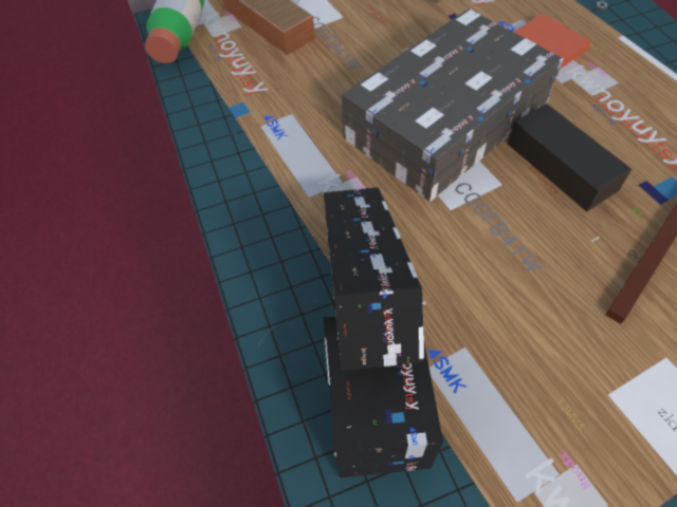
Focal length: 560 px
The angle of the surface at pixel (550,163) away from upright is 0 deg.
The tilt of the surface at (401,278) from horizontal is 34 deg.
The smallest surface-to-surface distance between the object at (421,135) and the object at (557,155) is 0.5 centimetres.
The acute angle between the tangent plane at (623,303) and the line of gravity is 90 deg.
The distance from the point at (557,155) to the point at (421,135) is 10.9 centimetres.
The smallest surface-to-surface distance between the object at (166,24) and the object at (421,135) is 18.6 centimetres.
